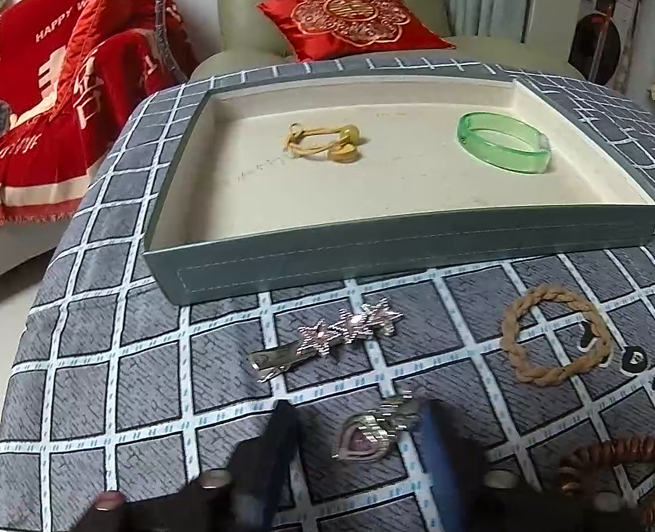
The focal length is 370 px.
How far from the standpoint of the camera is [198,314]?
160 millimetres

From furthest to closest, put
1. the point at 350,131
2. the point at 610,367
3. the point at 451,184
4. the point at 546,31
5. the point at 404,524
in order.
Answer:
the point at 546,31 > the point at 350,131 > the point at 451,184 > the point at 610,367 > the point at 404,524

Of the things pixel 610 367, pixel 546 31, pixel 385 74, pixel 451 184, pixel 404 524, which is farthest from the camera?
pixel 546 31

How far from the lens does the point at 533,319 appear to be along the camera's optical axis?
14.5 centimetres

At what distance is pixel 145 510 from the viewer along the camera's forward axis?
62 mm

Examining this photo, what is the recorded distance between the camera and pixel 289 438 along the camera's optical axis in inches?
3.92

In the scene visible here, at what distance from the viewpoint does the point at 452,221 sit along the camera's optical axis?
0.15 meters

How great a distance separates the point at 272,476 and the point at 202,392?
0.221 feet

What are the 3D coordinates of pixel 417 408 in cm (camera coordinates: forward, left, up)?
(12.2, -3.2, -5.1)

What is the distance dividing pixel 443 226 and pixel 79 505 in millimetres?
192

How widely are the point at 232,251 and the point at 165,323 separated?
5.1 cm

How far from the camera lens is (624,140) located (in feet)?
0.94

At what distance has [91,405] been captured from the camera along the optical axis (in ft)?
0.43

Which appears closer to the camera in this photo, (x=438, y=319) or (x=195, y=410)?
(x=195, y=410)

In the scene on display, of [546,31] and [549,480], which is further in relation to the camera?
[546,31]

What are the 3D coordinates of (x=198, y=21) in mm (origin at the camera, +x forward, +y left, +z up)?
(1215, 549, 1031)

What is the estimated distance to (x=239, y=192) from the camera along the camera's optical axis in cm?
21.7

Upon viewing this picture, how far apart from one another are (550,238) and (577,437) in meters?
0.10

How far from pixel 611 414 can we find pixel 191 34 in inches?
66.70

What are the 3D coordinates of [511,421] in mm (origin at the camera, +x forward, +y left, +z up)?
(114, -68, -56)

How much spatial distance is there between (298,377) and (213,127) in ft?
0.76

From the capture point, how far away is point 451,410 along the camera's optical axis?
0.12 metres

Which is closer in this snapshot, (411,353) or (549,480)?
(549,480)
